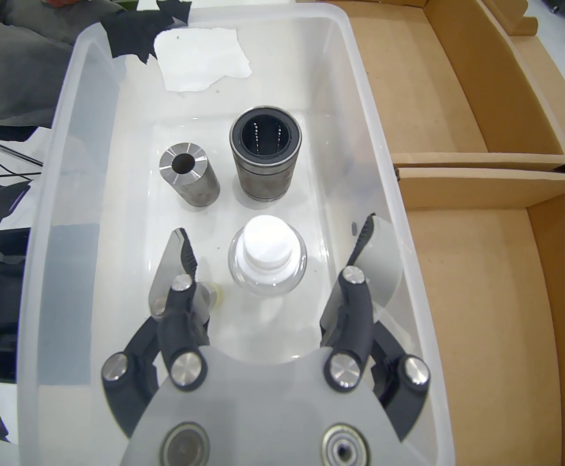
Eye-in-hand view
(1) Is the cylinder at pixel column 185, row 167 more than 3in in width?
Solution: no
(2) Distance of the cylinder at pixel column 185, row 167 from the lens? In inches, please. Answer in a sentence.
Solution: Seen from the camera, the cylinder at pixel column 185, row 167 lies at a depth of 6.8in.
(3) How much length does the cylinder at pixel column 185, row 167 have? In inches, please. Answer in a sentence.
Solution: The overall length of the cylinder at pixel column 185, row 167 works out to 2.3in.
